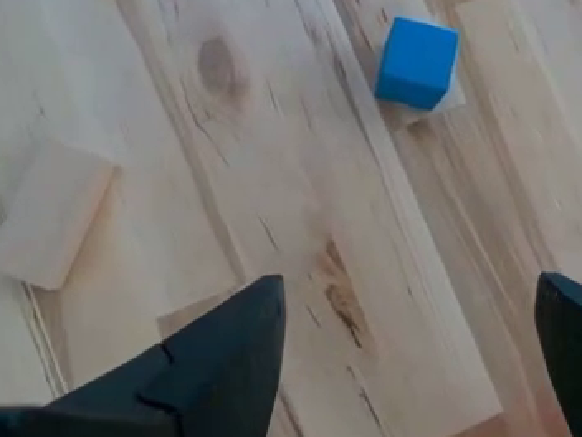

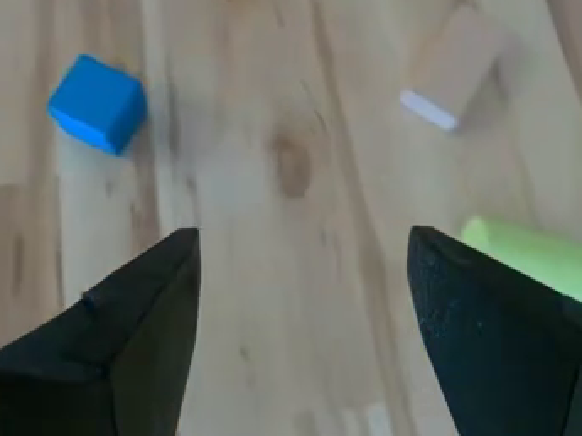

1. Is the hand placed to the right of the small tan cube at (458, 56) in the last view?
No
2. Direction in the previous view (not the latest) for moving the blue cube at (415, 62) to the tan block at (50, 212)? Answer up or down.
down
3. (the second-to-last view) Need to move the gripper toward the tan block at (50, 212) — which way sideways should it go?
left
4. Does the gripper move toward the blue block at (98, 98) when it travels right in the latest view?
No
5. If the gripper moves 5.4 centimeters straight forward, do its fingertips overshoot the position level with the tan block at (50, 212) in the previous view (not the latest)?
No
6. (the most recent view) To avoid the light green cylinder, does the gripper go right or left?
left
